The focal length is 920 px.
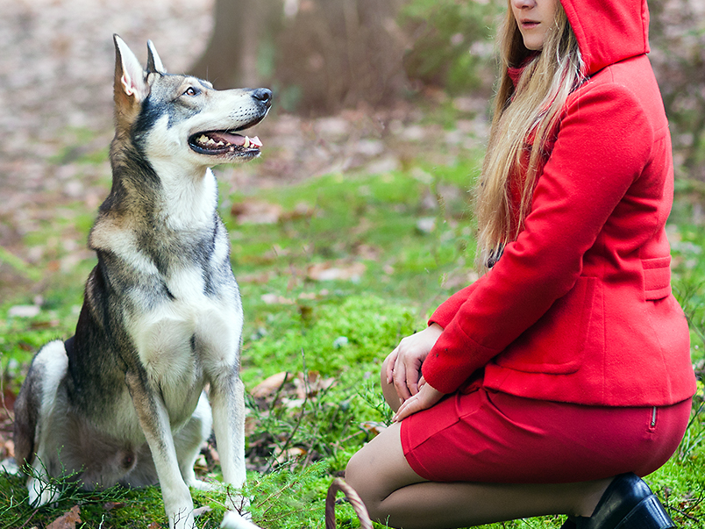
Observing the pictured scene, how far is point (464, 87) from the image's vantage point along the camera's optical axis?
9820 millimetres

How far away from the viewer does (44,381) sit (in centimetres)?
396

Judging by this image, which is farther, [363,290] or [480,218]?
[363,290]

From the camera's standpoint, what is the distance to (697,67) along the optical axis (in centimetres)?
765

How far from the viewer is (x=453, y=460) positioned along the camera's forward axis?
3003mm

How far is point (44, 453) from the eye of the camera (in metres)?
3.95

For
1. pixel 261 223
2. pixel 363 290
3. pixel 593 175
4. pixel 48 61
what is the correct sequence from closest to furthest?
1. pixel 593 175
2. pixel 363 290
3. pixel 261 223
4. pixel 48 61

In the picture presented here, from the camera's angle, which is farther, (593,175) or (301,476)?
(301,476)

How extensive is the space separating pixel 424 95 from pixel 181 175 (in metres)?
6.42

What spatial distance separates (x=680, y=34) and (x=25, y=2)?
1133 cm

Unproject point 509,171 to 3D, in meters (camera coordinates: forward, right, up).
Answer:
(3.11, 0.52, 0.31)

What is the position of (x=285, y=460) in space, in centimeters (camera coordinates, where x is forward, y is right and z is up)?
(399, -30, -86)

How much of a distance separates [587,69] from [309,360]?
2.52m

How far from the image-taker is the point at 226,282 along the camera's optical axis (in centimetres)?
360

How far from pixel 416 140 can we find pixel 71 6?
28.7 feet

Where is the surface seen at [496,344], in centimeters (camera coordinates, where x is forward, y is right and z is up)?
(290, 45, -25)

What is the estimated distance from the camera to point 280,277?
6039 millimetres

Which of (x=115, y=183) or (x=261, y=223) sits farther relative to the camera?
(x=261, y=223)

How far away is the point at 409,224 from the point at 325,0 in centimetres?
380

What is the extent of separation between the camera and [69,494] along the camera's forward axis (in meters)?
3.82

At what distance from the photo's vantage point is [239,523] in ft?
8.40

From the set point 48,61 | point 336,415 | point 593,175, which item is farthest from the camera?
point 48,61

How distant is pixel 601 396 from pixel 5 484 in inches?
99.0
